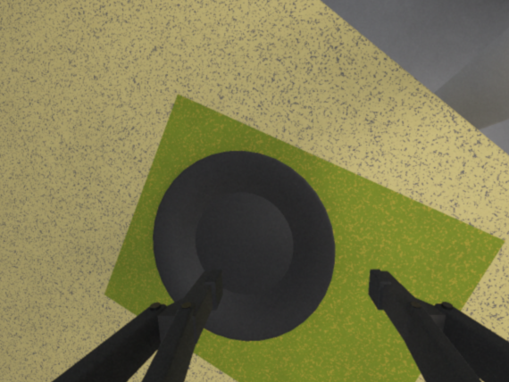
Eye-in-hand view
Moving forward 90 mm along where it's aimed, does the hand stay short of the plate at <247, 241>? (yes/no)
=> yes
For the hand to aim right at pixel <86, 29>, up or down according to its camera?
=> Up, in the image.
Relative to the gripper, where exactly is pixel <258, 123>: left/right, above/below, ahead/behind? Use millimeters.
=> The move is 35 mm to the left, 115 mm up and 144 mm forward.
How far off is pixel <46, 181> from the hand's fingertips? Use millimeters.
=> approx 403 mm
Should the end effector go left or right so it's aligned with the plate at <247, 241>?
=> Left, that's it.
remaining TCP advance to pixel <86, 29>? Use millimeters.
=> Pixel <86, 29>: 210 mm.
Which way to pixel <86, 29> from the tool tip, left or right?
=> It's left for pixel <86, 29>.
